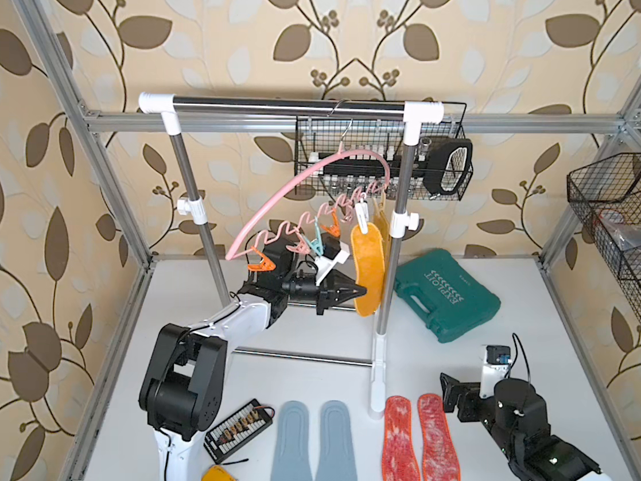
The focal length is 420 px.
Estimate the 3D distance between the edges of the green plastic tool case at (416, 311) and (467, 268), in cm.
18.8
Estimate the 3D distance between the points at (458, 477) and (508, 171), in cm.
72.9
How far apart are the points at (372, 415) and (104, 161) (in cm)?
86.3
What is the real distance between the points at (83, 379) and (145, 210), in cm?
46.4
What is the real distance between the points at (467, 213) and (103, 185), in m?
0.946
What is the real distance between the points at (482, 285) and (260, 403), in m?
0.642
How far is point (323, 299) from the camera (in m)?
0.801
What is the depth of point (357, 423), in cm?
91.5
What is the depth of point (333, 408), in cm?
93.2
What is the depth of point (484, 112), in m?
0.930
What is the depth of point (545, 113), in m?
0.925
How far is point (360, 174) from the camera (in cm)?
86.2
